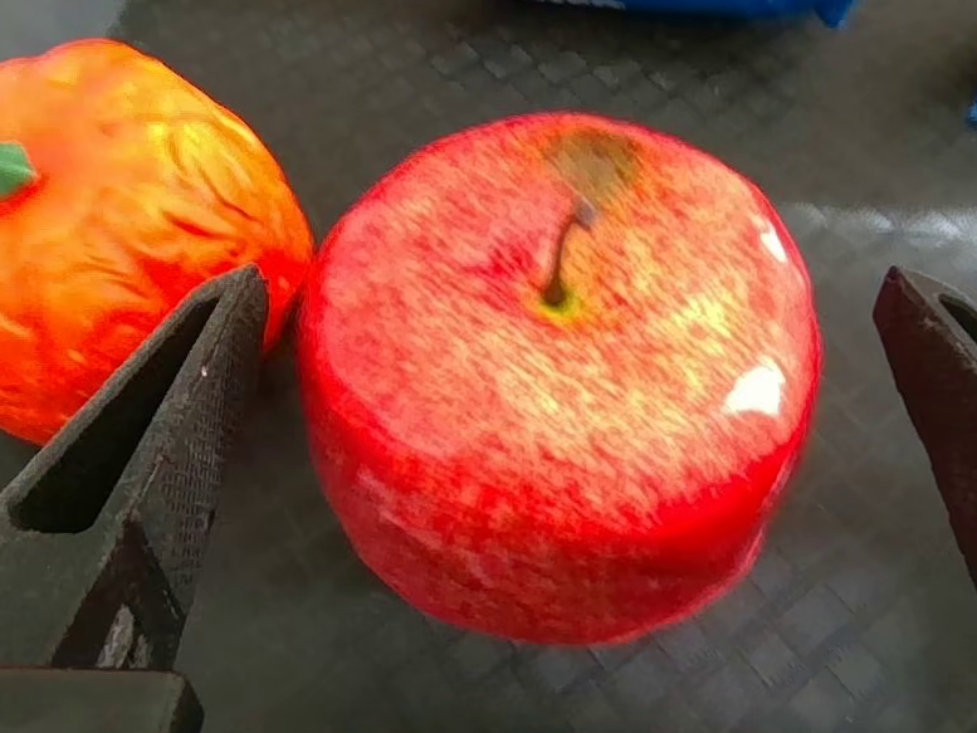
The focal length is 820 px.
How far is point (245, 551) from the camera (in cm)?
16.6
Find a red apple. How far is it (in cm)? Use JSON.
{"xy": [556, 375], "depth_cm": 10.1}
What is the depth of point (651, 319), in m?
0.104
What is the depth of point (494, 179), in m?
0.116
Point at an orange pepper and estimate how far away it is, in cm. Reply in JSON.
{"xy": [67, 236], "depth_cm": 14.0}
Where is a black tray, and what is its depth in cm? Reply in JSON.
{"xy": [833, 172], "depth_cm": 20.3}
